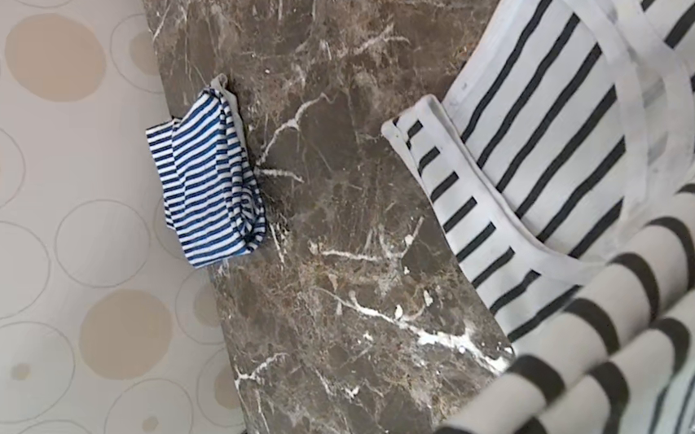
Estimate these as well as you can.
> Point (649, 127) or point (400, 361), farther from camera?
Point (400, 361).
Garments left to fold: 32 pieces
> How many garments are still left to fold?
There are 32 pieces left to fold.
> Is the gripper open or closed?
I can't tell, because no gripper fingers can be clearly seen in the photo.
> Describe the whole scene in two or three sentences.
A small folded bundle of blue and white striped cloth lies near the edge of a brown, marble-patterned surface with white veins. On the right is white fabric with black stripes and plain white trim, with more of it bunched up in the lower right corner. To the left, beyond the edge, is a pale area patterned with beige circles and thin outlined rings.
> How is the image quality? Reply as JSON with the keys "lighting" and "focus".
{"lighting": "bright enough to see everything clearly", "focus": "mostly clear, a little soft in the lower right"}
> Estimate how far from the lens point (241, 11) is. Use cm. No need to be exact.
51 centimeters.
